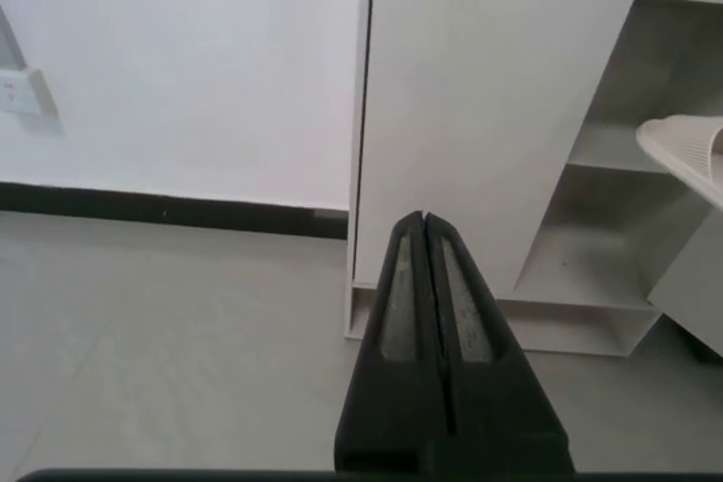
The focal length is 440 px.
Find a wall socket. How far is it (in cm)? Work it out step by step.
Location: (19, 87)
Edge pixels: (20, 111), (21, 69)
Size in pixels = sqrt((21 - 20)^2 + (111 - 69)^2) = 42 px
Actual size ≈ 6.3 cm
Depth = focal length * actual size / size in pixels = 440 * 6.3 / 42 = 66.0 cm
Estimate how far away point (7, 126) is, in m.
0.697
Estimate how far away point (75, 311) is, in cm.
66.2
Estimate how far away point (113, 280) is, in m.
0.706
